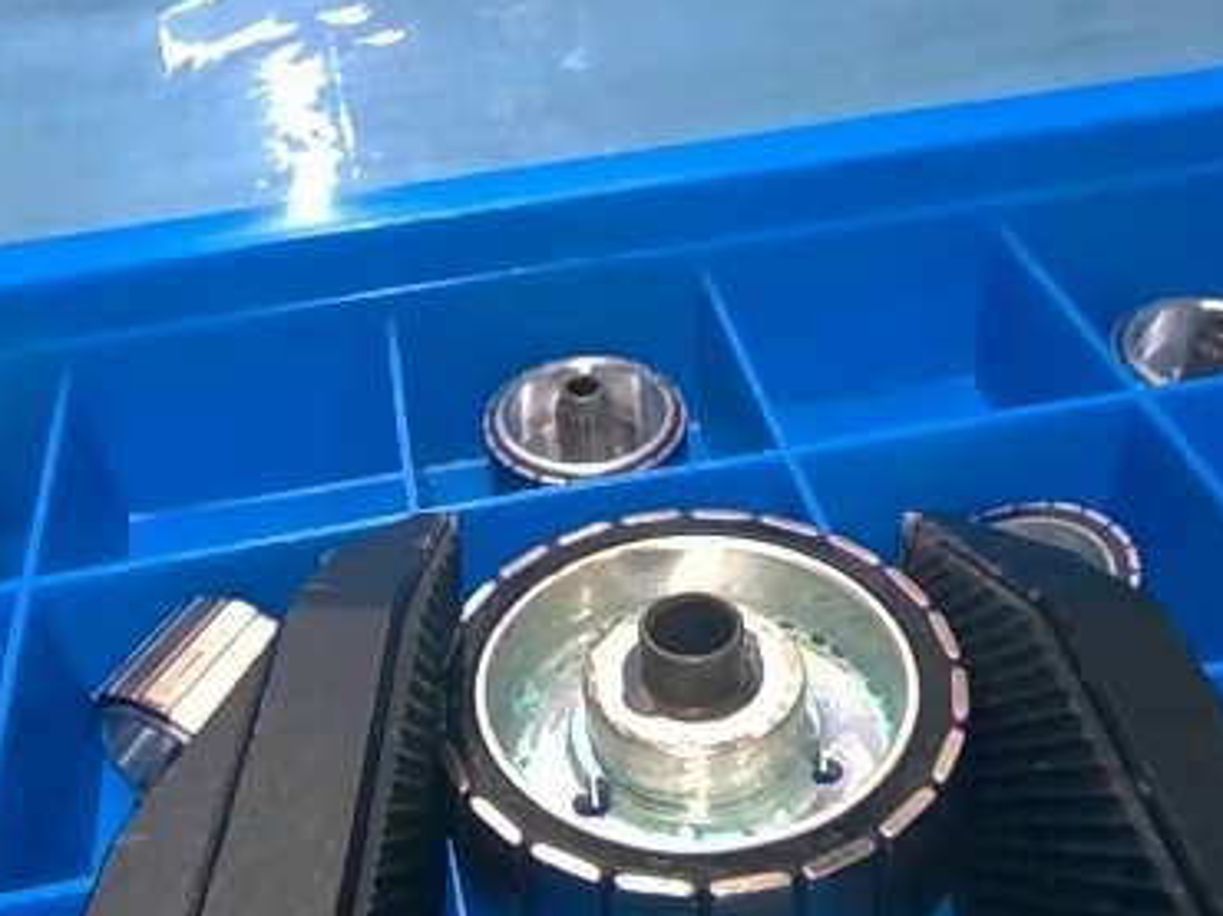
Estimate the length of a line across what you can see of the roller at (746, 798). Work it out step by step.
True size ≈ 2.9 cm
Endpoints: (461, 798), (956, 798)
Size in pixels = 956 - 461 = 495 px
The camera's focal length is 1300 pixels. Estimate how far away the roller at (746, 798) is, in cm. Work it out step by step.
Distance from the camera = focal length * true size / size in pixels = 1300 * 2.9 / 495 = 7.6 cm
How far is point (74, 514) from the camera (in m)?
0.208
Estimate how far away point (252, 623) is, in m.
0.179
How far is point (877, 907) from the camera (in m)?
0.074
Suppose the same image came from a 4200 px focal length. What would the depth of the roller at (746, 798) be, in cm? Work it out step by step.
Distance from the camera = focal length * true size / size in pixels = 4200 * 2.9 / 495 = 24.6 cm
